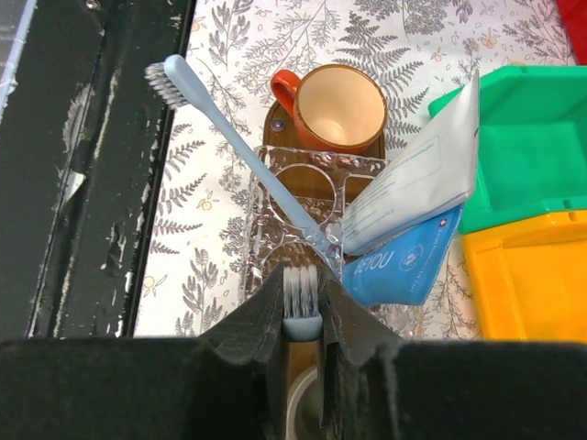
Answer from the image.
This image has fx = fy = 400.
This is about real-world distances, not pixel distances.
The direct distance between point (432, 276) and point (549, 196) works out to 29.3 cm.
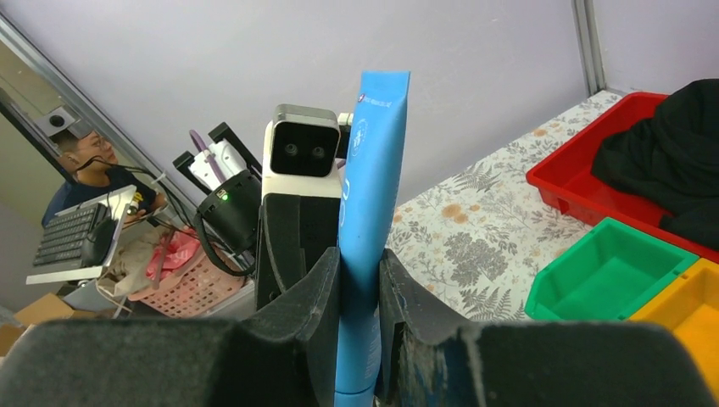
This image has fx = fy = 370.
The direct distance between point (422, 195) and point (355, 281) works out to 82.1 cm.
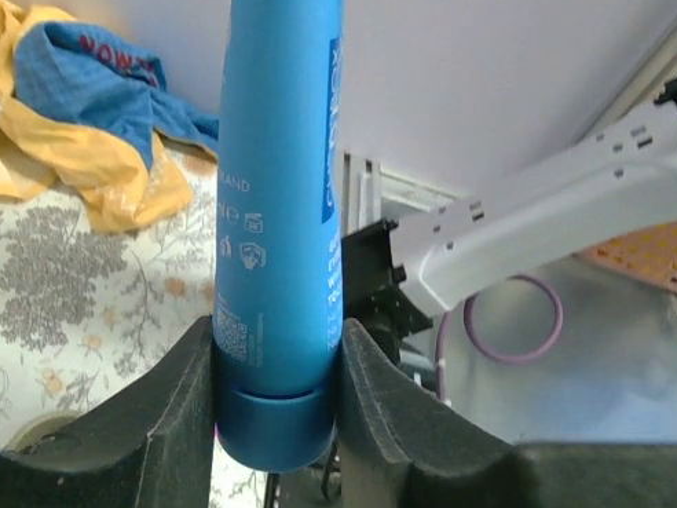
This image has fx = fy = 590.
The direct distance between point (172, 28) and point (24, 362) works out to 39.5 cm.
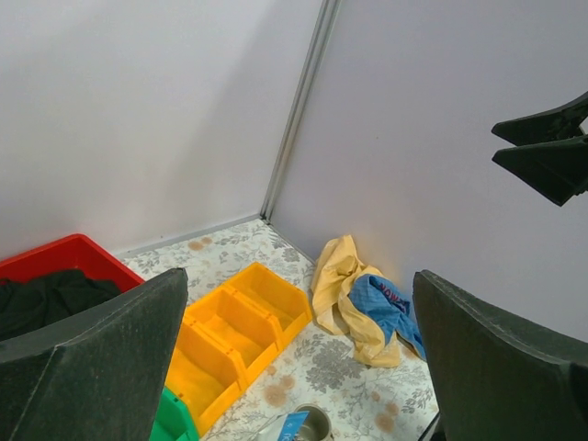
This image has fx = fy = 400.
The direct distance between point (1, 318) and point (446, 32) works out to 96.8 cm.
